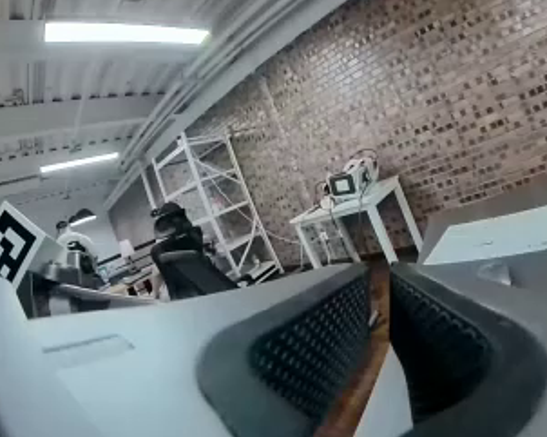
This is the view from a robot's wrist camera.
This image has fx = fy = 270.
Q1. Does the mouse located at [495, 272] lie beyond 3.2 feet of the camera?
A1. No

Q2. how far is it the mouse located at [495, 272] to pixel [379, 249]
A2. 7.4 feet

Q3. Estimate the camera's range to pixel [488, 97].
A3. 4.4 feet

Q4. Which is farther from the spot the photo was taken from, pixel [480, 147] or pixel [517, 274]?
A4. Pixel [480, 147]

